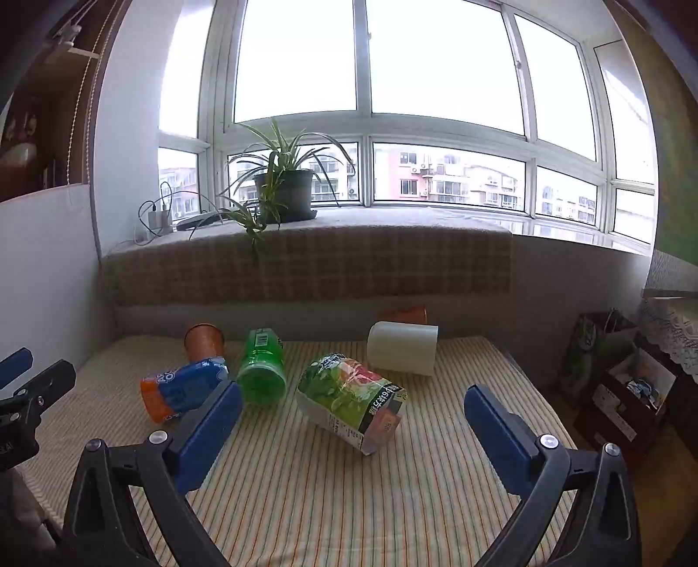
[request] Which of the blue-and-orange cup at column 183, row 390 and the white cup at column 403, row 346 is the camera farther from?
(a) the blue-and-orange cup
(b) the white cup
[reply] b
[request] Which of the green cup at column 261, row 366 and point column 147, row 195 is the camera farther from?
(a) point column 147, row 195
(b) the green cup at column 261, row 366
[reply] a
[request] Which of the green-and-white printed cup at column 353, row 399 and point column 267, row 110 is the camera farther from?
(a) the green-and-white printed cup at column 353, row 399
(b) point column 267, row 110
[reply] b
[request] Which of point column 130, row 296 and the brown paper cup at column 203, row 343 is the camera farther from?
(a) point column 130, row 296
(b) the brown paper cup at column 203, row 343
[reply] a
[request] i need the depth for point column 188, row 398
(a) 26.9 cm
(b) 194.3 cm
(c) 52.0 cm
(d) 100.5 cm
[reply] a
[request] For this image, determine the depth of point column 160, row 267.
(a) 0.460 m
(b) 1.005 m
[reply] a
